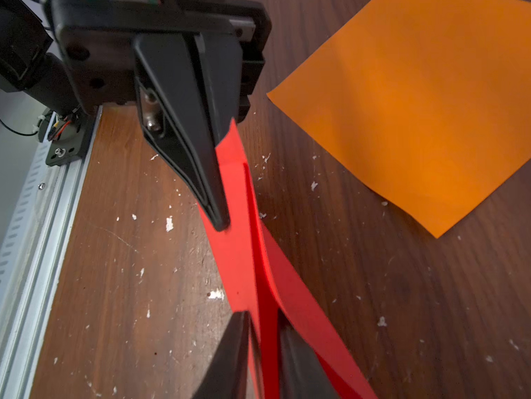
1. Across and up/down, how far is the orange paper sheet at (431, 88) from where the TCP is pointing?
Right by 143 millimetres, up by 72 millimetres
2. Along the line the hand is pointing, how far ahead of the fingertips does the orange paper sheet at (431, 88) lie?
142 millimetres
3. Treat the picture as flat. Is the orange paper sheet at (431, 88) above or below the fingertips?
Above
